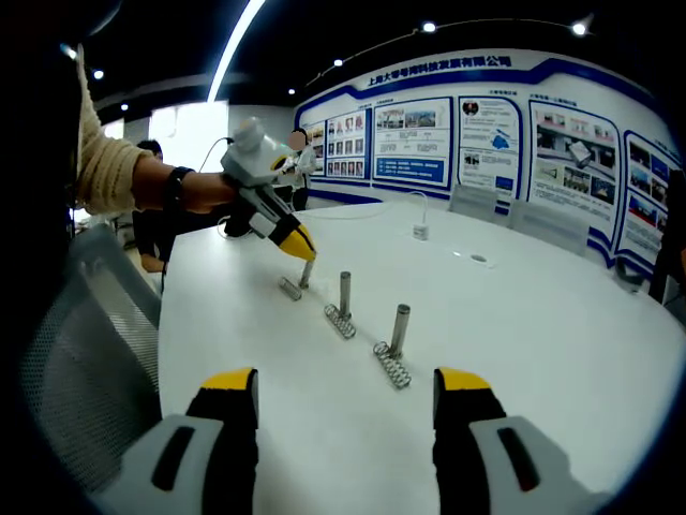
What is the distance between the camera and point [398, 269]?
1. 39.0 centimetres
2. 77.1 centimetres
1
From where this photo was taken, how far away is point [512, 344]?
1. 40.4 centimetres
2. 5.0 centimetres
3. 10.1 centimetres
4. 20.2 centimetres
4
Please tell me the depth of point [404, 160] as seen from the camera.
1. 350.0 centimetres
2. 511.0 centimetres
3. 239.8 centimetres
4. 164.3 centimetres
3
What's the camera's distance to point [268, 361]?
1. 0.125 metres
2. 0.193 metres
2
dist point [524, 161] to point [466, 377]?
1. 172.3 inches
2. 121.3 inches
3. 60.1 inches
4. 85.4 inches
4
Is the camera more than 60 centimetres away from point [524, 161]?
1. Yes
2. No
1
